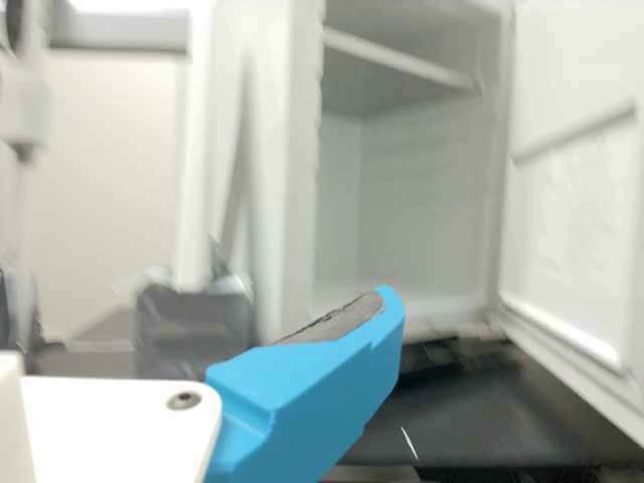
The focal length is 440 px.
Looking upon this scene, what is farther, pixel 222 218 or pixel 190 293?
pixel 222 218

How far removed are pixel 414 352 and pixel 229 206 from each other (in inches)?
10.24

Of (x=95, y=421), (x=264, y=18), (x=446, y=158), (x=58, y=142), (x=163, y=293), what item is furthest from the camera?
(x=58, y=142)

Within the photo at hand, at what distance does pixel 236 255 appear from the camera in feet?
1.530

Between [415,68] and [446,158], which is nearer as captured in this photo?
[415,68]

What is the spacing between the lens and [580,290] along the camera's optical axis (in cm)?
35.9

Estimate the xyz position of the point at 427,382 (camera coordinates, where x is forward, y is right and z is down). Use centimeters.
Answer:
(46.3, 10.6, 14.9)

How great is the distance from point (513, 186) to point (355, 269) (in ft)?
1.051

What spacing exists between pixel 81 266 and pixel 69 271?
2.8 cm

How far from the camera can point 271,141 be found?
0.403 meters

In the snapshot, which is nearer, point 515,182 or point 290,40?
point 290,40

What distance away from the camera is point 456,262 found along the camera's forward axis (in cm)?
59.4

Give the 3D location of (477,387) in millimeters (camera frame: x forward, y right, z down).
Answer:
(455, 156, 151)

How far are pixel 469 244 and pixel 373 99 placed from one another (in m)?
0.259

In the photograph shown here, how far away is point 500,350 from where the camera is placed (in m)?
0.511

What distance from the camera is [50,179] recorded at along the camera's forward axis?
42.87 inches

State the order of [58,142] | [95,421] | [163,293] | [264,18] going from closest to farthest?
[95,421], [163,293], [264,18], [58,142]

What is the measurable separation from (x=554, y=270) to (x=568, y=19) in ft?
0.748

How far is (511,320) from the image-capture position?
51.4cm

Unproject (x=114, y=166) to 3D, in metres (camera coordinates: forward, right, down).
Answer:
(1.103, -0.528, -0.187)

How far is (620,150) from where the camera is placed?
0.313 m

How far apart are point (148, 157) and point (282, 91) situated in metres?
0.838

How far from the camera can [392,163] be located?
2.309 ft
